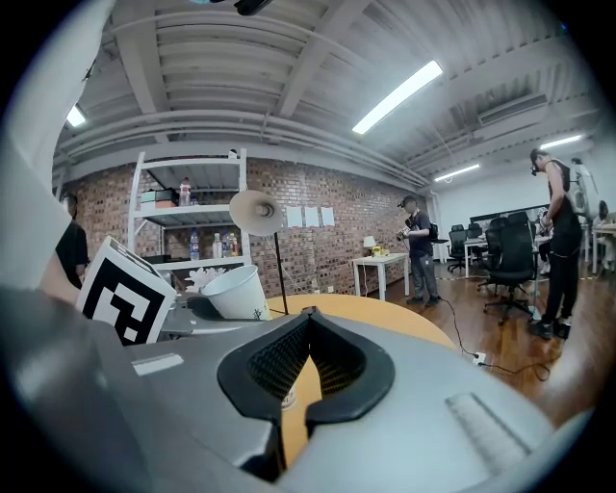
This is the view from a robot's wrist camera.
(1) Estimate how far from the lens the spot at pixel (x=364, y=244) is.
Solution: I'd say 2.32 m.
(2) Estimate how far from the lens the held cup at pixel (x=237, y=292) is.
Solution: I'd say 0.14 m.
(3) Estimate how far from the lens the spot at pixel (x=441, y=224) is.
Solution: I'd say 3.47 m.
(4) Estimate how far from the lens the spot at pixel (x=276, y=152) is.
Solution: I'd say 1.90 m.
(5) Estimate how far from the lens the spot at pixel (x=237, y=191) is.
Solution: I'd say 1.59 m.
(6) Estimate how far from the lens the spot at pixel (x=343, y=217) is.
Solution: I'd say 2.31 m.
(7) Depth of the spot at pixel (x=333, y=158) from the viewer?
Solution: The depth is 2.37 m.
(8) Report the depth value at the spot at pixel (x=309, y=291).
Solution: I'd say 1.93 m.
